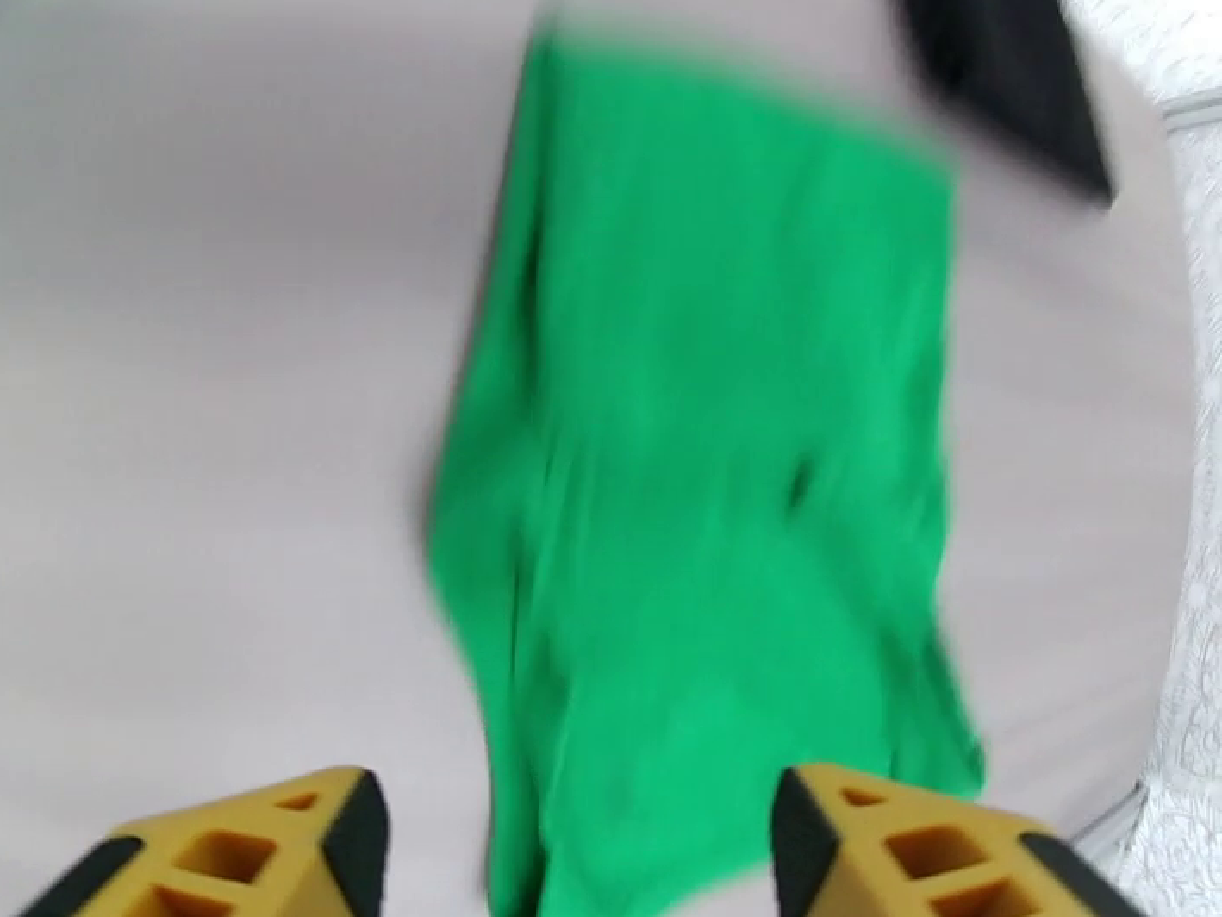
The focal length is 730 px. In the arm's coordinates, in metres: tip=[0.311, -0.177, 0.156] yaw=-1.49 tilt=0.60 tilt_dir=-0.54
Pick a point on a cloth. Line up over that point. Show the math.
Cloth: at (688, 535)
Spot straight below the gripper: (387, 615)
Offset right in the image ≈ 0.109 m
Offset up in the image ≈ 0.023 m
Image right, in the arm's axes = (cos(yaw), sin(yaw)) = (cos(-1.49), sin(-1.49)) = (0.081, -0.997)
Image up, in the arm's axes = (-sin(yaw), cos(yaw)) = (0.997, 0.081)
Move = offset right × image right + offset up × image up = 0.109 × (0.081, -0.997) + 0.023 × (0.997, 0.081) = (0.032, -0.107) m
Target = tip + move = (0.311, -0.177) + (0.032, -0.107) = (0.343, -0.284) m
Length of the move = √(0.032² + (-0.107)²) = 0.112 m
Lined up to begin with (within 0.02 m)? 0.112 ≥ 0.02, so no
